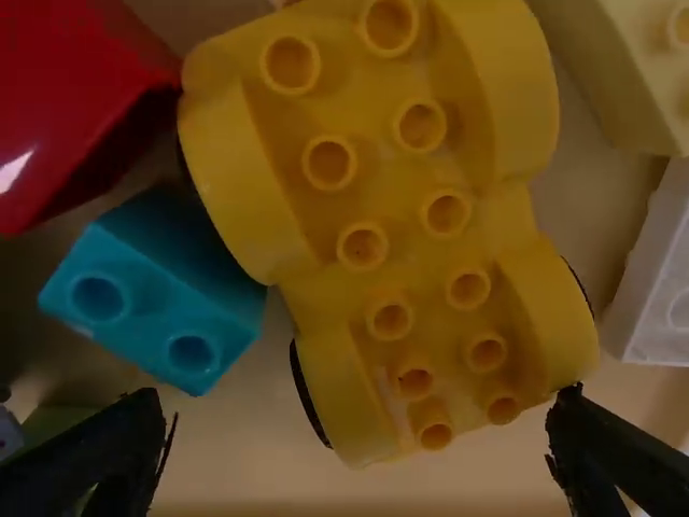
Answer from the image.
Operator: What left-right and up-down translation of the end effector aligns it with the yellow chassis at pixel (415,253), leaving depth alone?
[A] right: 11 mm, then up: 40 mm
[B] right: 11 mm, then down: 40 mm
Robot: A
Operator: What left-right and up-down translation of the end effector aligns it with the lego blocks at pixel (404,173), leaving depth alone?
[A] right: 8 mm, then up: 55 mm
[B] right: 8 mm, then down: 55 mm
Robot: A
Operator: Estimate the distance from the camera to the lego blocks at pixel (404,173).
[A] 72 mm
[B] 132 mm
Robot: A
